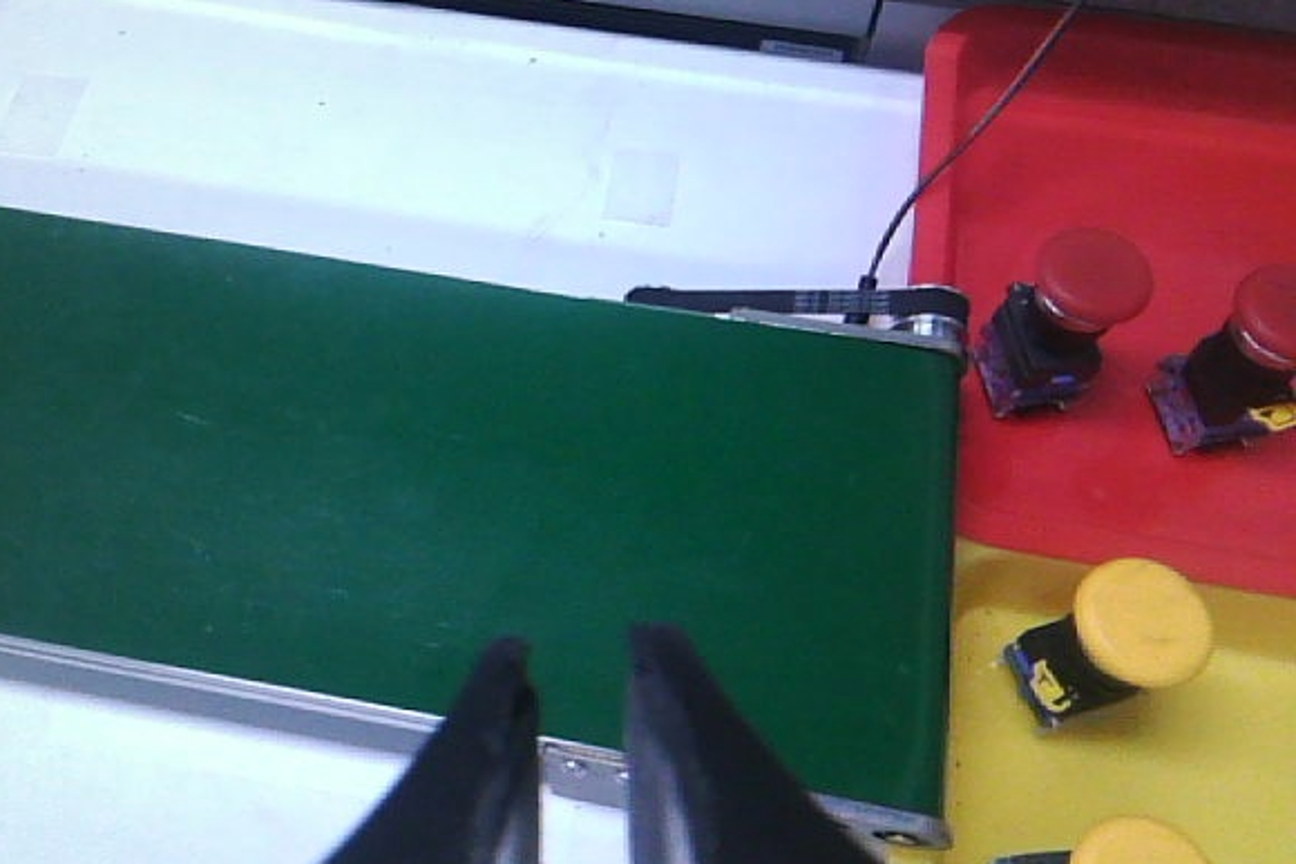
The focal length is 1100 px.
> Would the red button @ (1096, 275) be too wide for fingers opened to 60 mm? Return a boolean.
False
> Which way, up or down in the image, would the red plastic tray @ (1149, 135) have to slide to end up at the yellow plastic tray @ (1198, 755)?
Down.
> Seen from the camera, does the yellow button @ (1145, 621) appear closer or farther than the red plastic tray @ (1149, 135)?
Closer.
